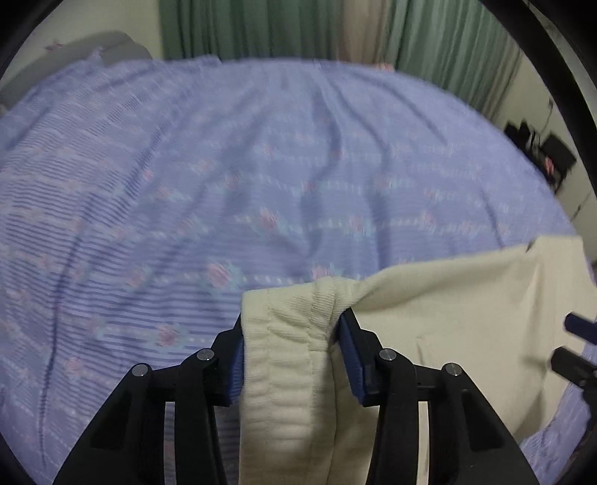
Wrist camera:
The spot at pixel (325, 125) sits 0.309 metres from the camera.
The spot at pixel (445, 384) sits 0.056 metres from the camera.
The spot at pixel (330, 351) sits 0.108 metres from the camera.
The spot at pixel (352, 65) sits 0.758 metres from the camera.
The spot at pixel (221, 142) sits 0.273 metres from the camera.
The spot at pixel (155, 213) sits 0.203 metres from the camera.
